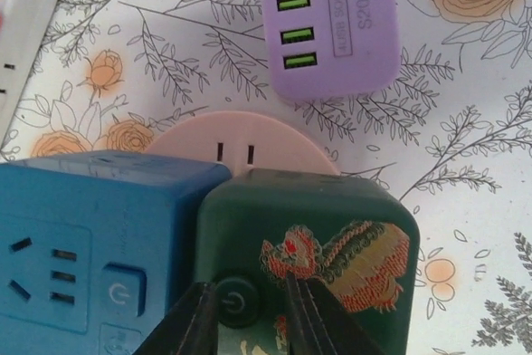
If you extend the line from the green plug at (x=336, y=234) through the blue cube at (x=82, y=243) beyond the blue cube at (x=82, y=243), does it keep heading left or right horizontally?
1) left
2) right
1
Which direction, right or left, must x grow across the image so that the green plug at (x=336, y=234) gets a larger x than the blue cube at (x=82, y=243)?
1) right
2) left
1
